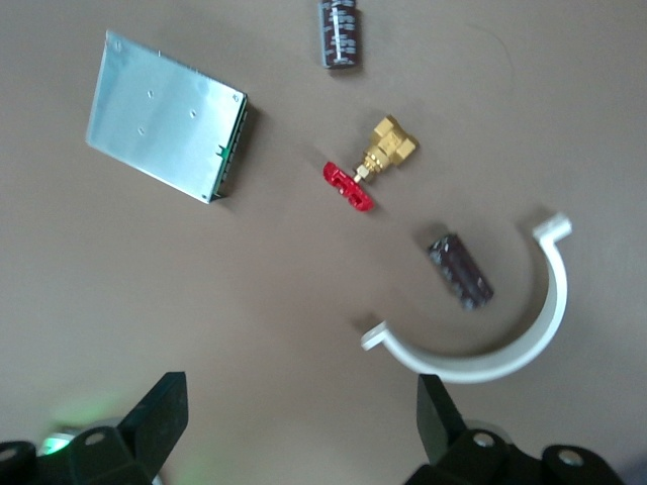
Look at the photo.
(1) In the image, which vertical direction moves the gripper toward the grey metal box located at (167, 115)?
(a) up
(b) down
Solution: a
(2) If the grey metal box located at (167, 115) stays put, which way does the white curved bracket go to reach it, right or left?
(a) right
(b) left
Solution: b
(3) The white curved bracket won't move. To reach it, does the grey metal box located at (167, 115) go up or down in the image?
(a) down
(b) up
Solution: a
